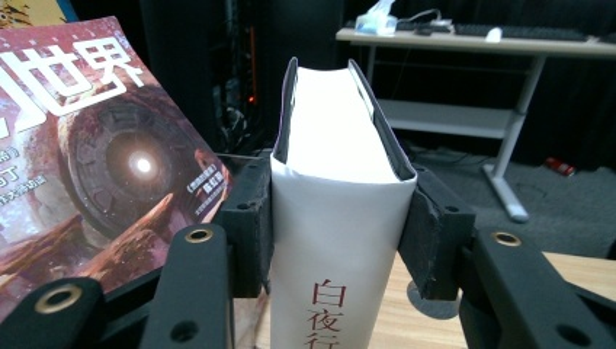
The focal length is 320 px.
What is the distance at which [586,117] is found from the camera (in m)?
1.729

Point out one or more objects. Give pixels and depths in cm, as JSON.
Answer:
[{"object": "red-and-black cover", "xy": [109, 159], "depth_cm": 19.7}]

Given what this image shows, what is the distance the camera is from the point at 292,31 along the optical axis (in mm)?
1547

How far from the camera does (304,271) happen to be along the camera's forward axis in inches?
3.59

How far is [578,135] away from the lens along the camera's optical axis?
1.781 metres

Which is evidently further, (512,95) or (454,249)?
(512,95)

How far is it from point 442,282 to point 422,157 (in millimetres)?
1979

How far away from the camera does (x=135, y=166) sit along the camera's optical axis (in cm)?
21.0

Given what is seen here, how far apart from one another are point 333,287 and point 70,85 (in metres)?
0.204

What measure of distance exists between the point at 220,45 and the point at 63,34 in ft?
5.334

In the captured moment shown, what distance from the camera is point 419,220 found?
0.272 feet

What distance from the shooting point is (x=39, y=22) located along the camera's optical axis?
0.679 ft

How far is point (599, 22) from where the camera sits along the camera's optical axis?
1.481 meters

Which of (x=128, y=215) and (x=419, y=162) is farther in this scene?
(x=419, y=162)

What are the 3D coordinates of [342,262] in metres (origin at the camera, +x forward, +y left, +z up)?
(0.088, -0.010, -0.024)

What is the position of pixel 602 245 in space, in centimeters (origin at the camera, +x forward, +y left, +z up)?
(129.4, -121.8, -29.1)

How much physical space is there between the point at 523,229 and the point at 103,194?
5.296 feet

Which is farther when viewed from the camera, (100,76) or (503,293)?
(100,76)
